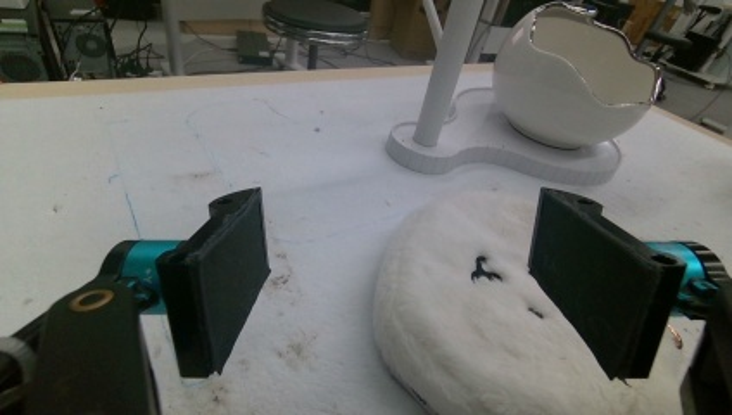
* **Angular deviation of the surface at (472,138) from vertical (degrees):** 90
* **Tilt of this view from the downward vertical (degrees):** 52
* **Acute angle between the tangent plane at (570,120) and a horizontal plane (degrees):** 68
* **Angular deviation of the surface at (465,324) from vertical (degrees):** 85
